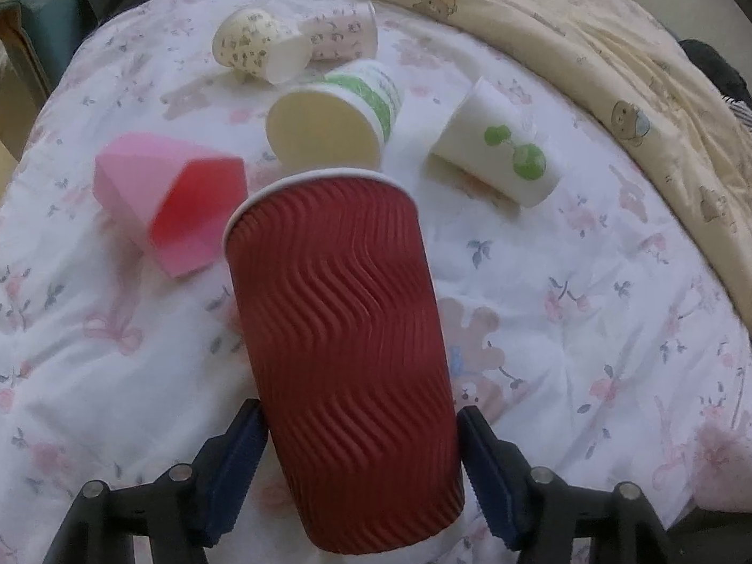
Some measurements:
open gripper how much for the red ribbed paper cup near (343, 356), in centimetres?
Maybe 6.2 centimetres.
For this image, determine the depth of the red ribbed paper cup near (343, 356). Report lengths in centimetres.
Its depth is about 8.8 centimetres.
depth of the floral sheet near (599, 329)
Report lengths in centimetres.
It's 17.9 centimetres away.
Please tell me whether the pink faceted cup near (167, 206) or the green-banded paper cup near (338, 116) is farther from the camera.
The green-banded paper cup is more distant.
